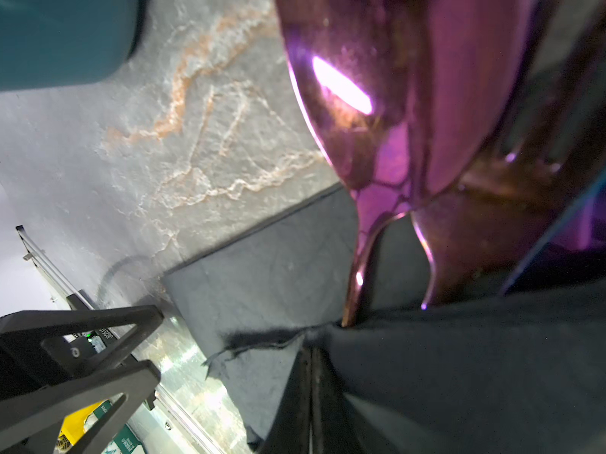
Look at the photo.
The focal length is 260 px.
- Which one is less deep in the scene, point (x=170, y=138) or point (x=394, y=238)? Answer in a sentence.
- That would be point (x=394, y=238).
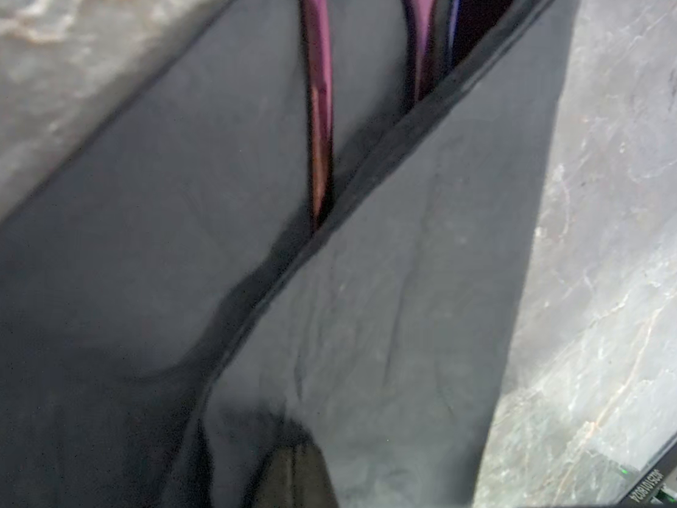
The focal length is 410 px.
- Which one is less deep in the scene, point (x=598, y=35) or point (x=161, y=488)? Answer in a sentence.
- That would be point (x=161, y=488).
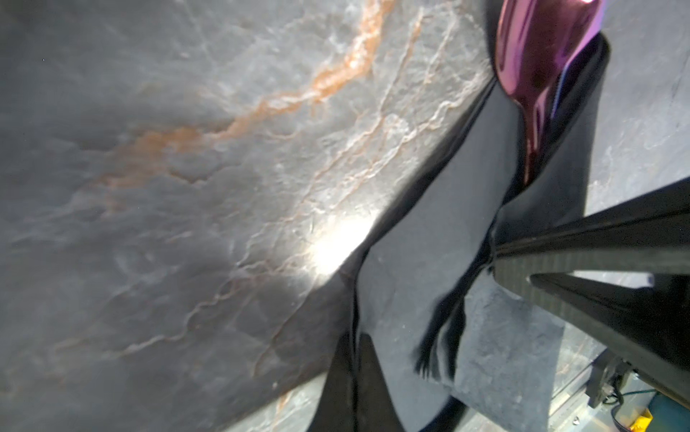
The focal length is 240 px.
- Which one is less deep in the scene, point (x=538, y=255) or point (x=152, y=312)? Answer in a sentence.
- That would be point (x=152, y=312).
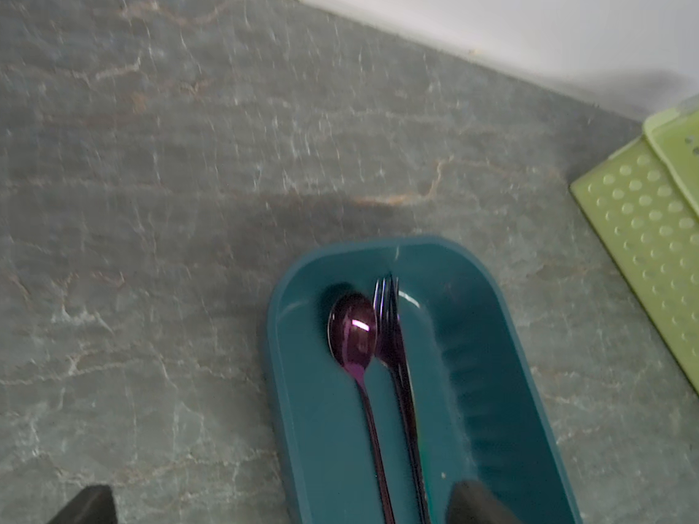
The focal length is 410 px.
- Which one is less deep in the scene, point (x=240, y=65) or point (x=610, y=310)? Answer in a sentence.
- That would be point (x=240, y=65).
